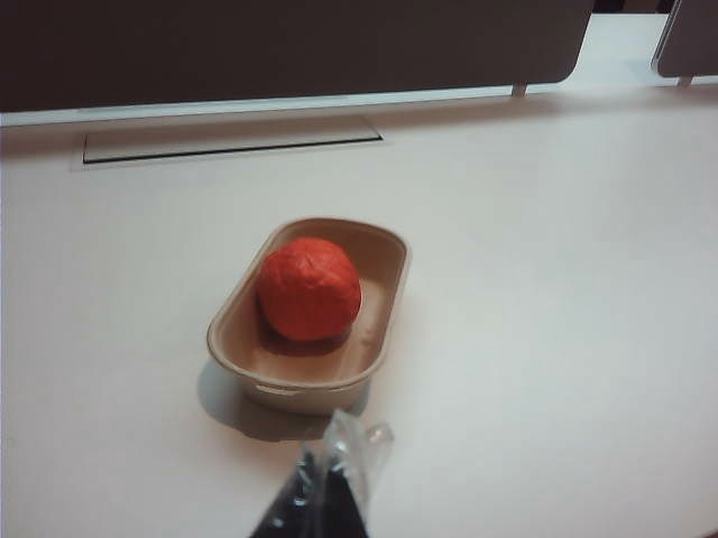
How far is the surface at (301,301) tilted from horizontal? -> about 75 deg
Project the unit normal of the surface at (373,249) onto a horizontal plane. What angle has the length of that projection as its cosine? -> about 16 deg
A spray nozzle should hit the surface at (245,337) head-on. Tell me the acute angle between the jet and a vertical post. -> about 74 deg
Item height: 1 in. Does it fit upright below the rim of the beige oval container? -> yes
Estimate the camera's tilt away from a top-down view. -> about 54 deg
